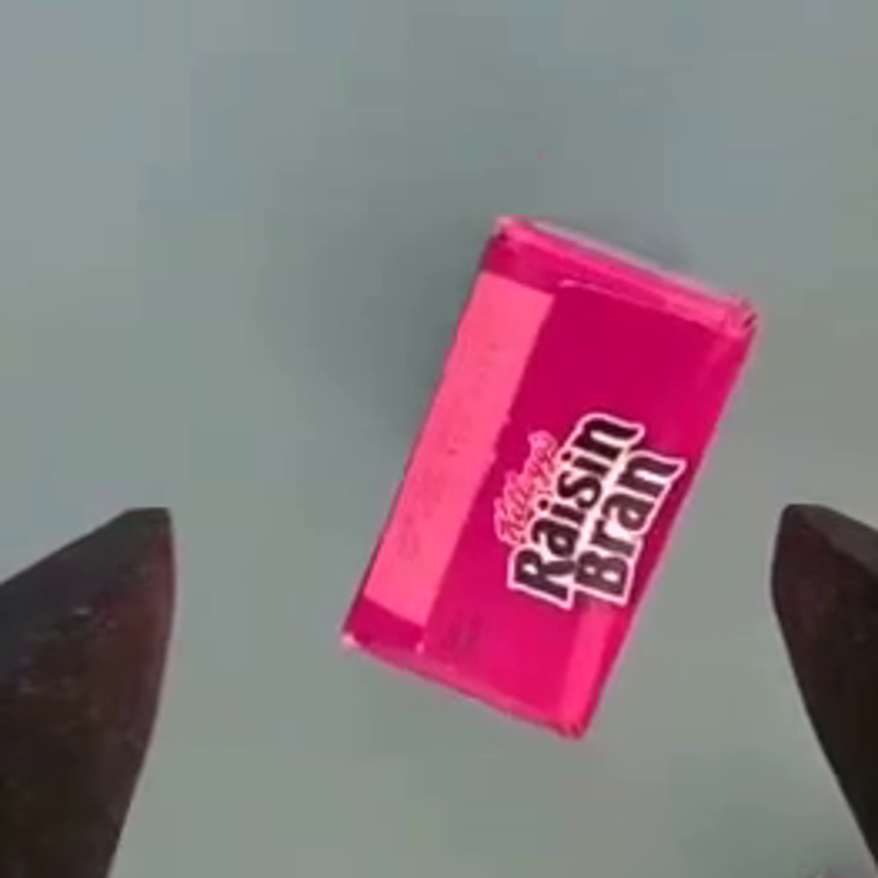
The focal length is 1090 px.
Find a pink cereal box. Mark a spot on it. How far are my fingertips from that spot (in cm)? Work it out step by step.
Where the fingertips would meet: at (505, 563), depth ≈ 10.9 cm
Pink cereal box: at (599, 348), depth ≈ 15.8 cm
Ahead = object depth - fingertip depth = 15.8 - 10.9 = 4.9 cm
Right of the fingertips ≈ 1.8 cm
Down from the fingertips ≈ -2.3 cm
Distance = sqrt(ahead^2 + right^2 + down^2) = sqrt(4.9^2 + 1.8^2 + (-2.3)^2) = 5.7 cm
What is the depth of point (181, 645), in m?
0.310
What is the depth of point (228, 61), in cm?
28.3
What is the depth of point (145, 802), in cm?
32.0
